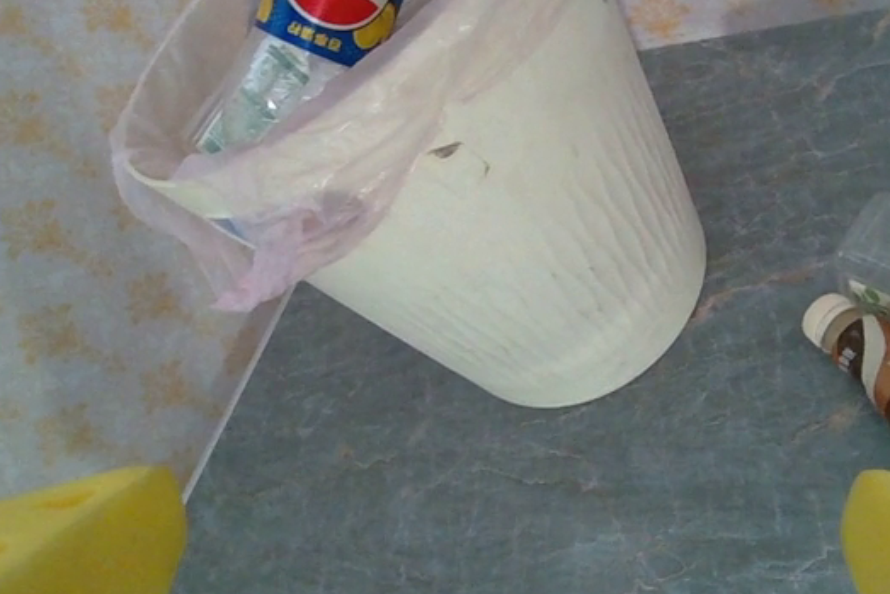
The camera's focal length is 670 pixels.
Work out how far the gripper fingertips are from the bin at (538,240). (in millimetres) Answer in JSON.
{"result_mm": 241}

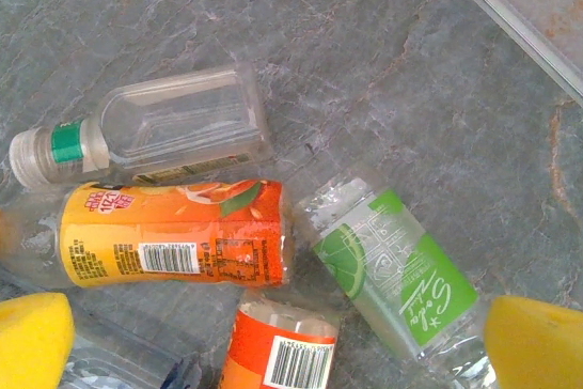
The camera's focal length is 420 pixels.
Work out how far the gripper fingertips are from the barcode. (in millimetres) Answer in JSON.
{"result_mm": 128}

